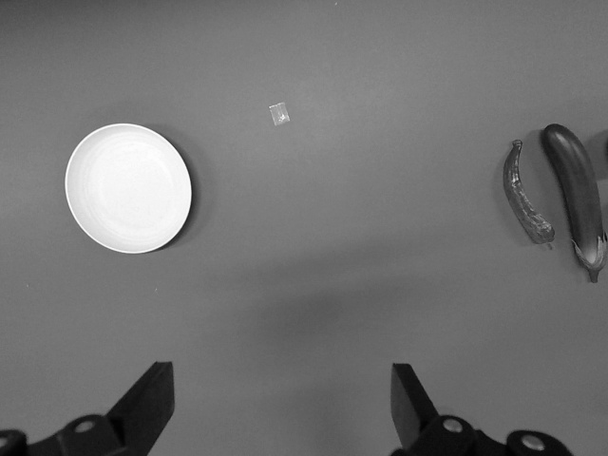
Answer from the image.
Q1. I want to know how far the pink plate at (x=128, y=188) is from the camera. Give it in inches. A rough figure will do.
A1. 23 inches

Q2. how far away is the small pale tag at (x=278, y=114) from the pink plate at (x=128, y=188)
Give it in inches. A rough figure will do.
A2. 10 inches

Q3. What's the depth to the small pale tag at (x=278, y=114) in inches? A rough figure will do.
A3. 22 inches

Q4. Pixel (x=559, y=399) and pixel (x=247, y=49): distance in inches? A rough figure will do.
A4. 29 inches

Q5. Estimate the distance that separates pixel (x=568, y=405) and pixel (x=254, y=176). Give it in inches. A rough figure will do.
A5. 25 inches

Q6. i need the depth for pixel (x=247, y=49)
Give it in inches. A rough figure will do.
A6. 21 inches

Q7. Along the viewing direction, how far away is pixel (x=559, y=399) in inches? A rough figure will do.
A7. 24 inches

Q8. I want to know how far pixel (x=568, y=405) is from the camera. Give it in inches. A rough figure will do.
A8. 24 inches

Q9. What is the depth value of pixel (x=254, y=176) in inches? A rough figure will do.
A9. 22 inches

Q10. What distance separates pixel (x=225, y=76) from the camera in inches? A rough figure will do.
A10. 22 inches

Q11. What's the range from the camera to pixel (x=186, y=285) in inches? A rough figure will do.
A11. 24 inches

